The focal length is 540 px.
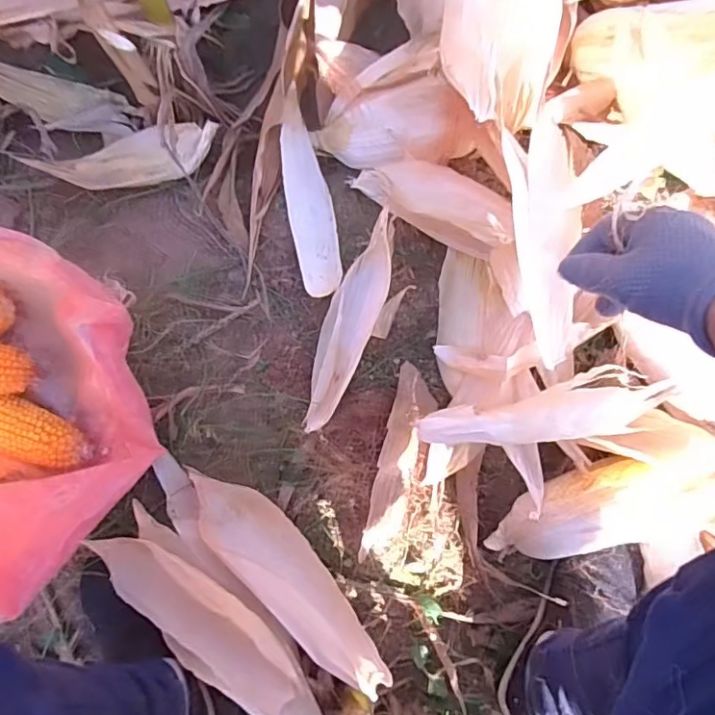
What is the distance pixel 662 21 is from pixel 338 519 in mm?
586

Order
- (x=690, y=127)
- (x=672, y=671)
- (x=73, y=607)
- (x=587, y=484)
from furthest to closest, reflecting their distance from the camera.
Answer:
(x=73, y=607) > (x=587, y=484) > (x=690, y=127) > (x=672, y=671)

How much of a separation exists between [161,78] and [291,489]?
48.4cm

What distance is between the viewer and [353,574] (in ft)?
2.020

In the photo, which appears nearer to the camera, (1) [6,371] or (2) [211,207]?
(1) [6,371]

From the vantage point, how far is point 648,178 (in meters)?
0.455

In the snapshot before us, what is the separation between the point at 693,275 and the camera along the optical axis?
28.1cm

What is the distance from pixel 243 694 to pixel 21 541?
10.48 inches

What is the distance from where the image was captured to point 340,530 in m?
0.603

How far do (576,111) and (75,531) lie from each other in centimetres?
67.3

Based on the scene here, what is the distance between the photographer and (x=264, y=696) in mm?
564

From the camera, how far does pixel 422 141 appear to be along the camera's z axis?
0.568m

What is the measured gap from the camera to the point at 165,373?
62.2 centimetres

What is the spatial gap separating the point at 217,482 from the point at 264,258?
0.850ft

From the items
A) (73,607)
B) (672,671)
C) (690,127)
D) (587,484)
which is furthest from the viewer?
(73,607)

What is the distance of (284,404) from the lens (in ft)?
2.065

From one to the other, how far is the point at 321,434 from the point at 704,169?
0.428 metres

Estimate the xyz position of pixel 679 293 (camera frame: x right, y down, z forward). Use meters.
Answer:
(0.170, -0.034, 0.285)

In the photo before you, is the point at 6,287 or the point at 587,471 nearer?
the point at 587,471

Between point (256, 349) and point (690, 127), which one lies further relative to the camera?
point (256, 349)

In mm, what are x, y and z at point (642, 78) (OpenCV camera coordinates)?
(259, -253, 491)

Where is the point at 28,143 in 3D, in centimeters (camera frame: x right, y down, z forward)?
(-43.3, -28.1, 70.5)

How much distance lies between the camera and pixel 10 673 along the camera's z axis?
1.008 feet
